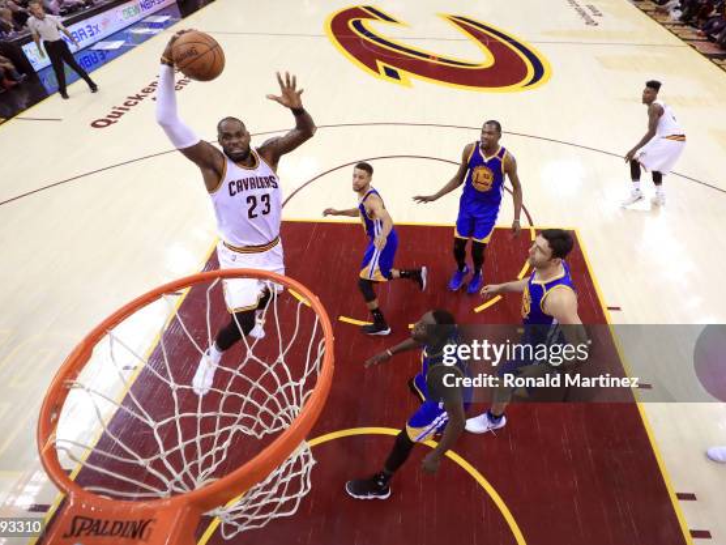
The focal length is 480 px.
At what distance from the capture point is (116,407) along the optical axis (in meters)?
3.55

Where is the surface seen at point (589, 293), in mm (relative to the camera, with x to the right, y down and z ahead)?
(2148, 198, 4599)

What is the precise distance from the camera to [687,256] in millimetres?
5139

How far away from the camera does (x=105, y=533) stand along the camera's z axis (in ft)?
4.90

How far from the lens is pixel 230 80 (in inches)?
361

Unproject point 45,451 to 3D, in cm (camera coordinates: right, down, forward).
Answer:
(-123, 69, 183)

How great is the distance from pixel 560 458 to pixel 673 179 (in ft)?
15.8

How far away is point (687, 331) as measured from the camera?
431 centimetres

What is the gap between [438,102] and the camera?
8374 millimetres

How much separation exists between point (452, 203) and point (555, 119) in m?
3.37

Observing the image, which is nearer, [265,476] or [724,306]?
[265,476]

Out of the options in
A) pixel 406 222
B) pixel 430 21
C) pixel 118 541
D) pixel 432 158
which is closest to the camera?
pixel 118 541

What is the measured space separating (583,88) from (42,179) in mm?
9047

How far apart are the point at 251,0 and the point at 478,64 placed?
313 inches

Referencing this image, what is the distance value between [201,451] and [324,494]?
2.93 feet

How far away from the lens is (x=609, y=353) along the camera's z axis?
158 inches

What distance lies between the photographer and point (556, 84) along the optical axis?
30.0 feet

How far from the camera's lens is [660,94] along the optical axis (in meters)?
8.69

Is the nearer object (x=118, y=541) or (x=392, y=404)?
(x=118, y=541)

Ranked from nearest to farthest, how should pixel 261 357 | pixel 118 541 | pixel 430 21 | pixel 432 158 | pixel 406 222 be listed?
pixel 118 541
pixel 261 357
pixel 406 222
pixel 432 158
pixel 430 21

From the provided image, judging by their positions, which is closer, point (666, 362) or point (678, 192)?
point (666, 362)

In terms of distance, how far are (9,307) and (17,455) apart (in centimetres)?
170

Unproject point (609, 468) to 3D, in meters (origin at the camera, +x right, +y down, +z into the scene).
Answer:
(1.64, 1.31, 3.24)
